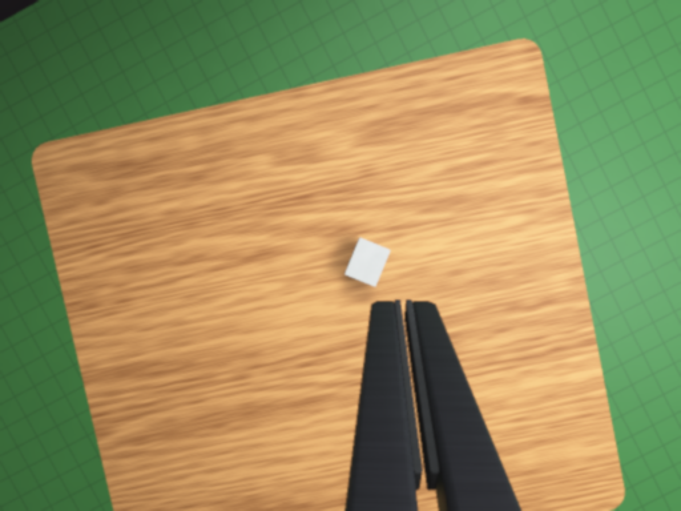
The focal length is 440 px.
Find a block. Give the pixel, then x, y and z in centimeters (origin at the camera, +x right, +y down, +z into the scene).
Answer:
(367, 261), at (2.3, 0.5, 36.7)

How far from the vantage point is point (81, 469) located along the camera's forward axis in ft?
1.312

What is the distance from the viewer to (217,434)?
397 millimetres

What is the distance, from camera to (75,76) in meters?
0.386

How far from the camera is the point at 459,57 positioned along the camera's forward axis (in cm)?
38.1

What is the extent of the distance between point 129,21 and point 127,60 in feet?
0.110

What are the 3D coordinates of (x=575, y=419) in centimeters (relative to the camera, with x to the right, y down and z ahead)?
(21.1, 14.8, 39.3)

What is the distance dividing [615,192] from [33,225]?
0.518 metres

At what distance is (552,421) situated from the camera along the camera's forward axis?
0.393 m

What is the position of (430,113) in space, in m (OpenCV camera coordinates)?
(0.079, -0.124, 0.383)

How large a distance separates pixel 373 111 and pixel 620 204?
0.764 feet

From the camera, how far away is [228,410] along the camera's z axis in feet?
1.299

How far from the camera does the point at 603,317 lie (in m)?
0.389

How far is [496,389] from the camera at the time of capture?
15.45 inches

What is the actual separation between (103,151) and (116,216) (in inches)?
2.31
